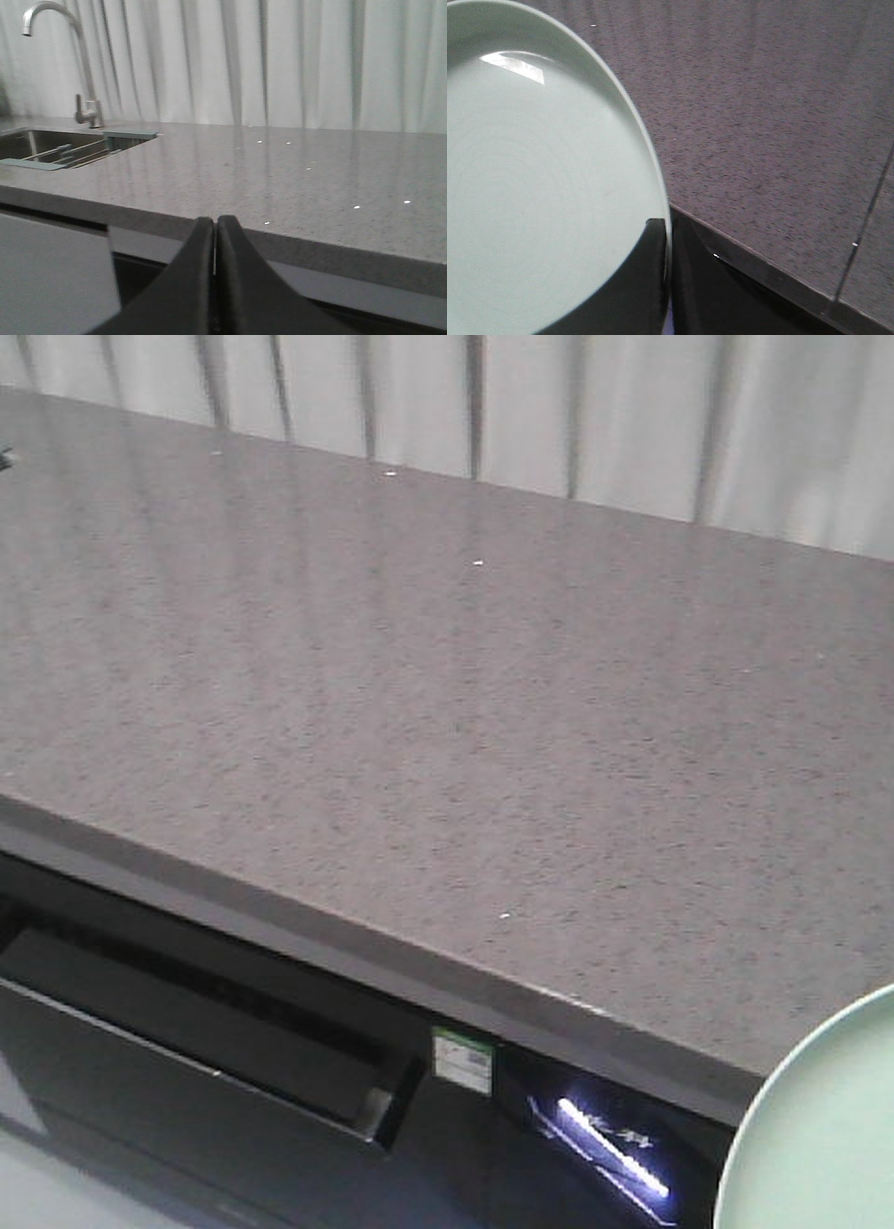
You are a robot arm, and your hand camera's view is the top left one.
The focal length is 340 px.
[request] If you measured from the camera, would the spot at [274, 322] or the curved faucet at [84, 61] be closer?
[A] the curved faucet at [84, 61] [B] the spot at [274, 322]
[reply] [B] the spot at [274, 322]
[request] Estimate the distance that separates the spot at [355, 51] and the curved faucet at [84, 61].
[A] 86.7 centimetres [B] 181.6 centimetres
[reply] [A] 86.7 centimetres
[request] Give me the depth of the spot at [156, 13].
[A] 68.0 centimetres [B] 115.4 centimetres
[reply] [B] 115.4 centimetres
